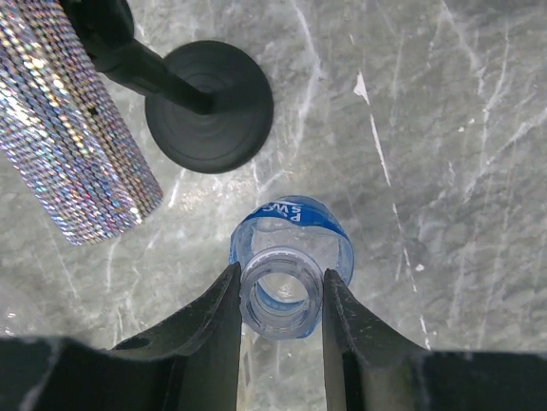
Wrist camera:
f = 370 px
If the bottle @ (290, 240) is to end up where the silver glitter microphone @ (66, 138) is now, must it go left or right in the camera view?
left
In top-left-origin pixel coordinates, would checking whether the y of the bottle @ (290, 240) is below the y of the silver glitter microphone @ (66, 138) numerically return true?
no
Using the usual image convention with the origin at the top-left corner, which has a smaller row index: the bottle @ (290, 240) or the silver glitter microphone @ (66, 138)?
the silver glitter microphone
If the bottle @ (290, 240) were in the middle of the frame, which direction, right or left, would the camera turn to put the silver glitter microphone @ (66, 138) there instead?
left
